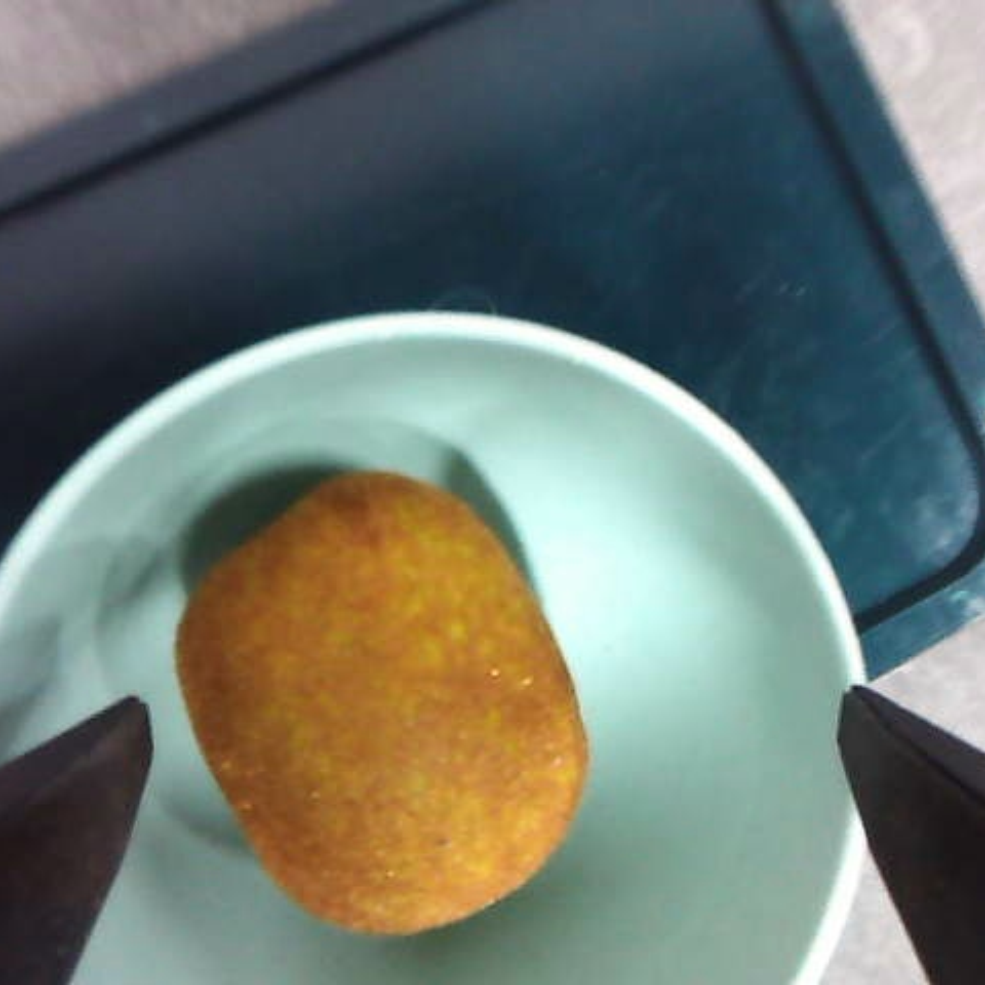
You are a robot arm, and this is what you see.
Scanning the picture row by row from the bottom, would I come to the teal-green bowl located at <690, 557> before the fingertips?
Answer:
No.
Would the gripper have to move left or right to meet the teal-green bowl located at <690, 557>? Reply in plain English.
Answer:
Right, judging by the image.
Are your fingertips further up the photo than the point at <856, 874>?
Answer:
Yes.
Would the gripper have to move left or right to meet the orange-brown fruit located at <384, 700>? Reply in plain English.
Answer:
Left, judging by the image.
